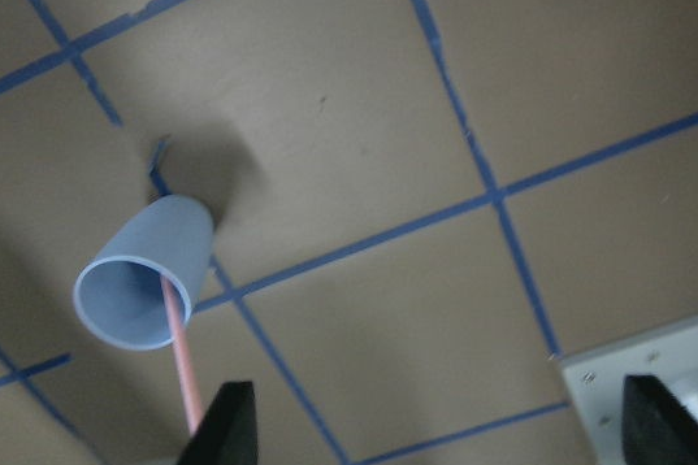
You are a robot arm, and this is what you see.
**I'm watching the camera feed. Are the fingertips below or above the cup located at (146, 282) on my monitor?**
below

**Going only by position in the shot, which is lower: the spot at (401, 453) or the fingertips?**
the spot at (401, 453)

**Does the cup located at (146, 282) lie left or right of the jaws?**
left

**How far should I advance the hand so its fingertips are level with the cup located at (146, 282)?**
about 277 mm

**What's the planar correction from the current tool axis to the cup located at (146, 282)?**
191 mm to the left, 54 mm down

